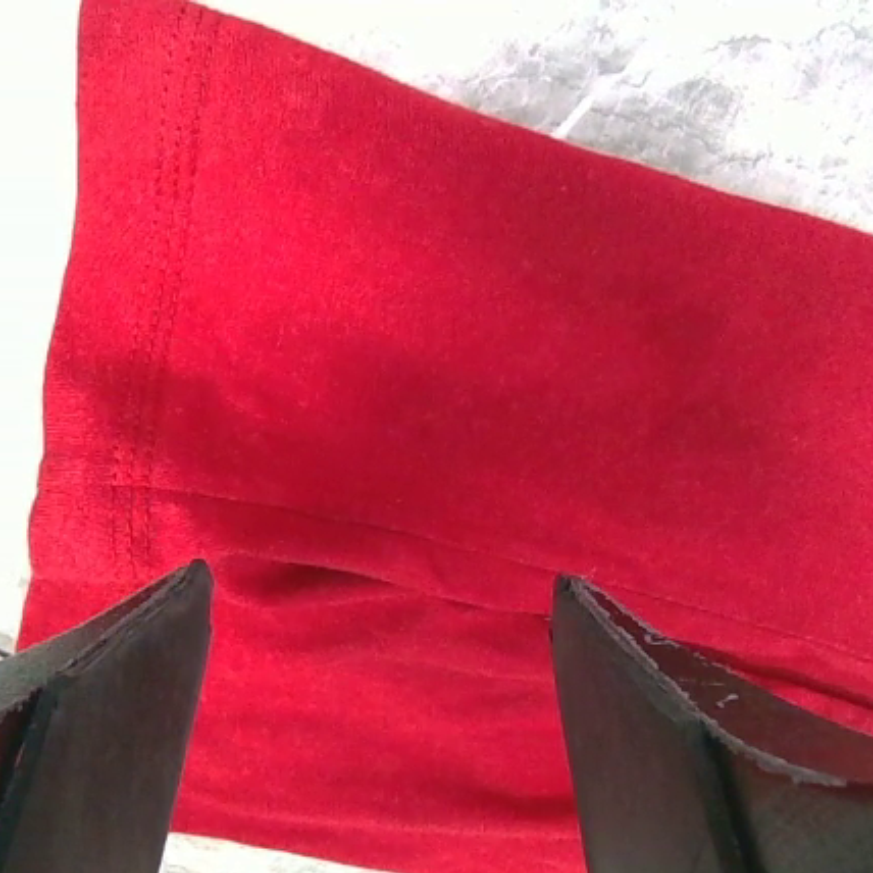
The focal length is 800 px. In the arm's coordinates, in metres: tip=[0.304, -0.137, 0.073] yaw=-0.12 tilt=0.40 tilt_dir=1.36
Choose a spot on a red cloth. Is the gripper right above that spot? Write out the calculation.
Red cloth: pixel (402, 357)
Going straight down, the gripper lands at: (380, 455)
Error right in the picture ≈ 0.006 m
Error up in the picture ≈ 0.025 m
Picture right, in the arm's axes = (cos(yaw), sin(yaw)) = (cos(-0.12), sin(-0.12)) = (0.993, -0.120)
Picture up, in the arm's axes = (-sin(yaw), cos(yaw)) = (0.120, 0.993)
Move = error right × picture right + error up × picture up = 0.006 × (0.993, -0.120) + 0.025 × (0.120, 0.993) = (0.009, 0.024) m
Goal = tip + move = (0.304, -0.137) + (0.009, 0.024) = (0.313, -0.113) m
Length of the move = √(0.009² + 0.024²) = 0.026 m
Lined up (within 0.02 m)? 0.026 ≥ 0.02, so no
